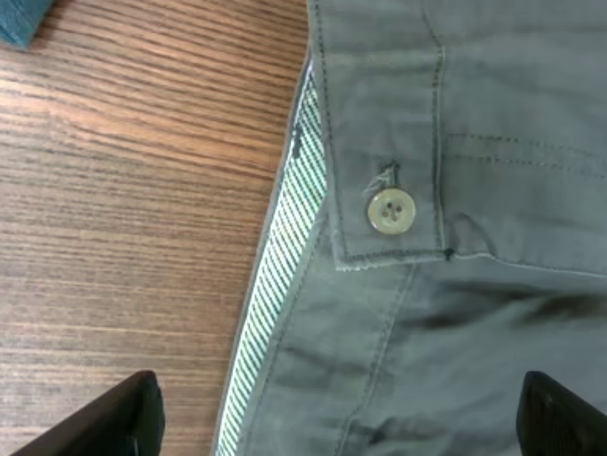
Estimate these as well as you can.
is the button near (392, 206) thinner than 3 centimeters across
yes
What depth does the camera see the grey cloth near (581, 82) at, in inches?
That's 7.0 inches.
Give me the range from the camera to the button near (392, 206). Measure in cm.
Depth: 16.7 centimeters.
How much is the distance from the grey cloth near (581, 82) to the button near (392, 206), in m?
About 0.082 meters.
